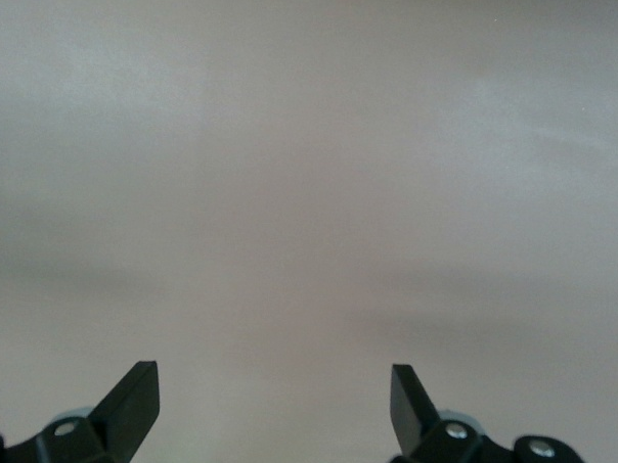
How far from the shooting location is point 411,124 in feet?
1.762

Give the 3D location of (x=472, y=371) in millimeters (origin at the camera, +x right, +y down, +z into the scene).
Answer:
(248, 213, 600)

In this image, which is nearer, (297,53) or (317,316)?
(297,53)

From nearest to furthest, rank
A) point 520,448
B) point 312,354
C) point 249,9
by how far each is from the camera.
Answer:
point 520,448, point 249,9, point 312,354

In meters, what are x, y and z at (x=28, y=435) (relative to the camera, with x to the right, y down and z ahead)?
(-0.434, 0.317, 0.605)

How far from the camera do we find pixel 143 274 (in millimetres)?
565

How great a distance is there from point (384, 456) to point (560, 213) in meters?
0.454

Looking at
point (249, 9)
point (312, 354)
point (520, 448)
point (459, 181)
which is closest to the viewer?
point (520, 448)

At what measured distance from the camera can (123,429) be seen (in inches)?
4.76

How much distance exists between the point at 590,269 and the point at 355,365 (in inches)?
14.66

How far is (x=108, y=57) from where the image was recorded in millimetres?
514

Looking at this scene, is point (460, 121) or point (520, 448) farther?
point (460, 121)

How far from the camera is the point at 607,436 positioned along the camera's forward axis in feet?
2.042

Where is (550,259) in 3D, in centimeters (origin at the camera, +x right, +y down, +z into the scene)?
(35.1, 4.0, 57.3)

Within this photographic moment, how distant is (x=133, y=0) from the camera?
1.650 ft

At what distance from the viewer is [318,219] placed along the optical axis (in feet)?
1.826

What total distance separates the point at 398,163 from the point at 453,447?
479 millimetres

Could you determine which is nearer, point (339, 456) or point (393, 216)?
point (393, 216)

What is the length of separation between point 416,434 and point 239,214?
0.462m

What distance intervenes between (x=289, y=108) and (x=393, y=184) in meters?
0.176

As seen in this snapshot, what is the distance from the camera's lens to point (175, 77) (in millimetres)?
520

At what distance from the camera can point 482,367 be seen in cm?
60.0

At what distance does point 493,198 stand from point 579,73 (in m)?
0.199
